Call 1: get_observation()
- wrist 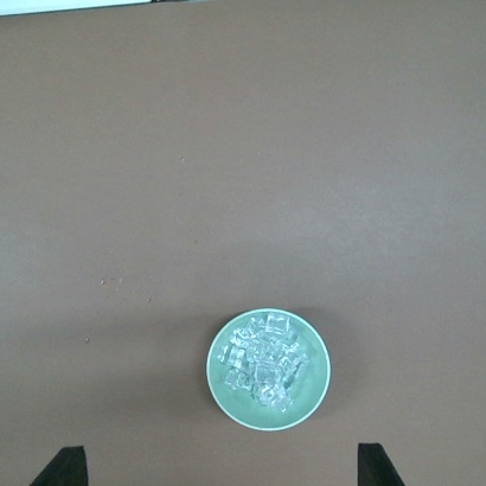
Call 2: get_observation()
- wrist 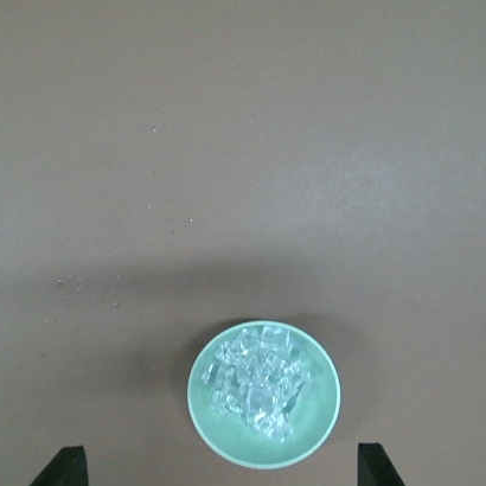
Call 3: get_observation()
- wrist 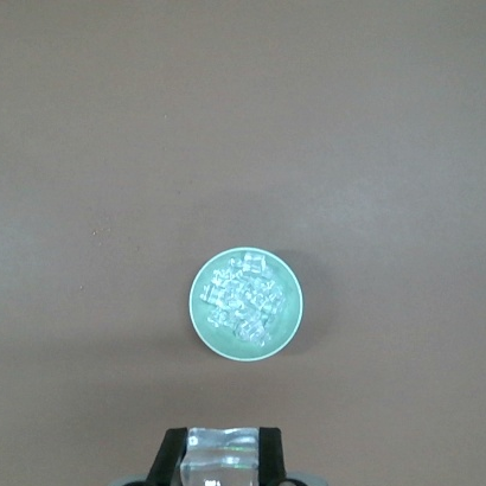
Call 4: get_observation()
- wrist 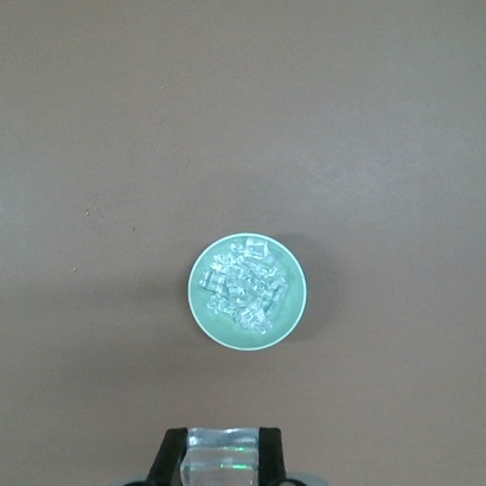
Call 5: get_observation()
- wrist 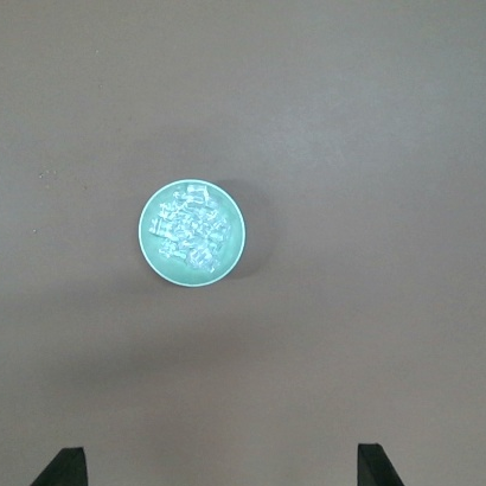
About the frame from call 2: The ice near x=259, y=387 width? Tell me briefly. I'd estimate 9.1 centimeters.
